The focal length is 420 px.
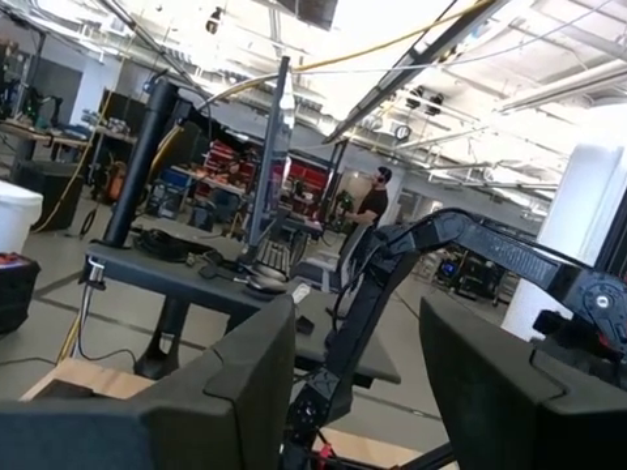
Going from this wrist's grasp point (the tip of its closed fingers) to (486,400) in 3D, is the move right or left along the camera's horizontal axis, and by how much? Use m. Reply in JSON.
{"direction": "right", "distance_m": 0.017}

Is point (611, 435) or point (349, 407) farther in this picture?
point (349, 407)

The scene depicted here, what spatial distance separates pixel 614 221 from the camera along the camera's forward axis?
0.654 metres

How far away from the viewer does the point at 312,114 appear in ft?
16.951

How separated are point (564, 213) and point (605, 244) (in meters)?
3.690

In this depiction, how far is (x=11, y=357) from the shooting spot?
2037 millimetres

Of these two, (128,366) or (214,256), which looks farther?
(128,366)

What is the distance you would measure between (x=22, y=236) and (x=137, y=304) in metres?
0.845

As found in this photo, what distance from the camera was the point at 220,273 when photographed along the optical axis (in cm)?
101.6

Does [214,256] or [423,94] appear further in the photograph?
[423,94]

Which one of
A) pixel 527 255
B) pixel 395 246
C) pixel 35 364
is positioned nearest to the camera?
pixel 527 255

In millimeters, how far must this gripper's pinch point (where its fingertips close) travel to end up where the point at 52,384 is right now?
695

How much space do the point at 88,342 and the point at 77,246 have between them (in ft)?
5.955

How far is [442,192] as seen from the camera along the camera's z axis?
5510mm

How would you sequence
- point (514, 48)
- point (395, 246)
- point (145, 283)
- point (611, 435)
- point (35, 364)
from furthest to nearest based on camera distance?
point (514, 48)
point (35, 364)
point (145, 283)
point (395, 246)
point (611, 435)

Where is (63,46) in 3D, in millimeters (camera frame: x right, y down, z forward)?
(-2889, -2180, 4912)

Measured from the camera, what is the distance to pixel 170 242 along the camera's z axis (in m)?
1.076

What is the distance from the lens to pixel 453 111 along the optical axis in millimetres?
5101

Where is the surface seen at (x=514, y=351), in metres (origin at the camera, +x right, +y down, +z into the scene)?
(0.035, 0.020, 0.072)

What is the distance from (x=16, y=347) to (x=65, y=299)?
0.707m

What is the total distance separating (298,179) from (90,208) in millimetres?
2444

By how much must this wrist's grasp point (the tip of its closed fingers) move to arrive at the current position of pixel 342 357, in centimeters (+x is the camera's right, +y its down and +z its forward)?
(2.9, 15.2, 48.6)

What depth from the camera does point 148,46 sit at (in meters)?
5.096

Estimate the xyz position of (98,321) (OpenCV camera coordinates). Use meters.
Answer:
(-1.343, 0.543, 2.650)

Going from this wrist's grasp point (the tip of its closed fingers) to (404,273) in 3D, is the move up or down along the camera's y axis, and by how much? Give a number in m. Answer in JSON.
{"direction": "down", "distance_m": 0.033}

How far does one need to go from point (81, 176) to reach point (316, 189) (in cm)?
248.3

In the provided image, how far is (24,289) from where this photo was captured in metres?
2.202
